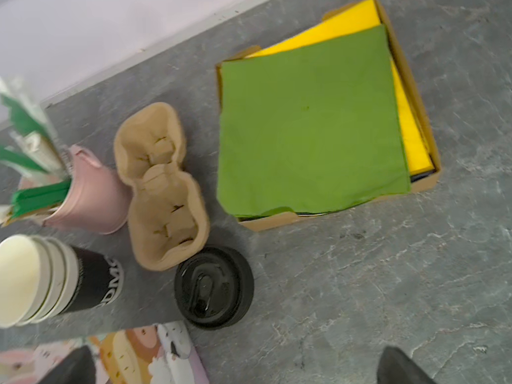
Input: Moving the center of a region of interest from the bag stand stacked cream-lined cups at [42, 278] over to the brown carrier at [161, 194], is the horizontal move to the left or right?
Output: right
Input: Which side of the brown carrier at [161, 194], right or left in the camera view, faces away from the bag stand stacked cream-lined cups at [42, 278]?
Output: right
